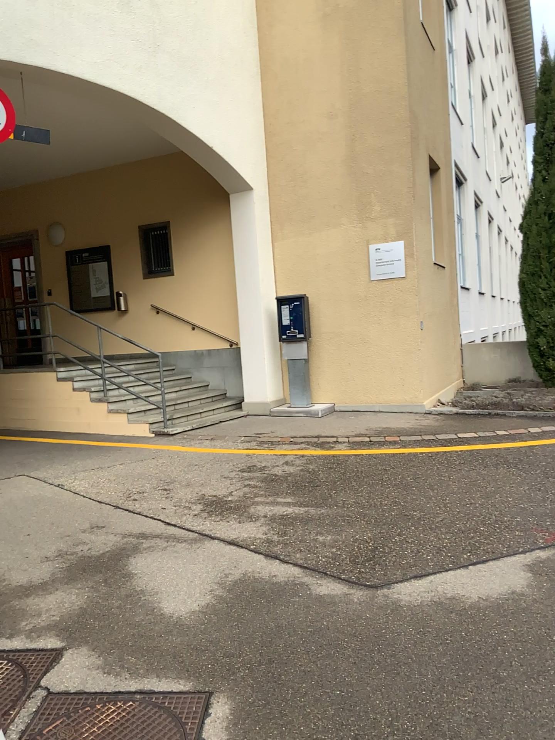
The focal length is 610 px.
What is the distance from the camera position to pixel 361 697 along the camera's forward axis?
243 cm

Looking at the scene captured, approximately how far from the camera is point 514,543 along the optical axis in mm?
3836

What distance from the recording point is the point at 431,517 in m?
4.33

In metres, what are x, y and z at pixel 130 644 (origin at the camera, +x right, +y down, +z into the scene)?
(-0.69, 1.33, 2.89)

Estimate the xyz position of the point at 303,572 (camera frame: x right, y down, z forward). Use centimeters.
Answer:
(16, 124, 361)

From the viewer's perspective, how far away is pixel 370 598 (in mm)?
3252

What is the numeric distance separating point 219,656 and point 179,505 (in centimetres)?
216

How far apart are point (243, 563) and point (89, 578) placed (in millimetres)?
909

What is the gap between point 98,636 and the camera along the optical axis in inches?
117

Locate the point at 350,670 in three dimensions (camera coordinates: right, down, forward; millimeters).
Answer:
(311, 1305, 2598)

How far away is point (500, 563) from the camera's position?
3602mm

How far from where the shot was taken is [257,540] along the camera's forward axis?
161 inches

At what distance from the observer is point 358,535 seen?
4117 mm

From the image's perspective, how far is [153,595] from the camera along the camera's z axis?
3.38 meters
